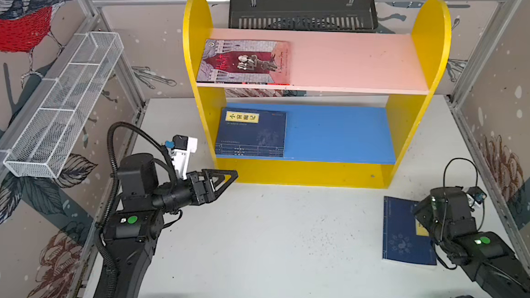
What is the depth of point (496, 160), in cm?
104.2
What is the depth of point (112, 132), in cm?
59.0
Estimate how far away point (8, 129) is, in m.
0.68
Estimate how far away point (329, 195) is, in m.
0.98
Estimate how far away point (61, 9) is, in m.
0.86
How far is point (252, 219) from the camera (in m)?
0.93
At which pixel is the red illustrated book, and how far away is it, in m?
(224, 61), 0.733 m
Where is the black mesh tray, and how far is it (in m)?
(270, 13), 0.974 m
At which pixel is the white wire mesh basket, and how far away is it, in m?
(49, 141), 0.722 m
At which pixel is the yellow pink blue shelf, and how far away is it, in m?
(352, 100), 1.214 m
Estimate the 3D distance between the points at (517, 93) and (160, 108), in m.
1.15
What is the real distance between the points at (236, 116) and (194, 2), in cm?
35.5
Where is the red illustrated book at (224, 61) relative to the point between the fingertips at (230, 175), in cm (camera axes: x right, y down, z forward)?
-1.3, -25.2, -0.2
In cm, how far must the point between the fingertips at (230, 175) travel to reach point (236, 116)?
24.7
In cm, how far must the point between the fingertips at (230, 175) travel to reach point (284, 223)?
27.8
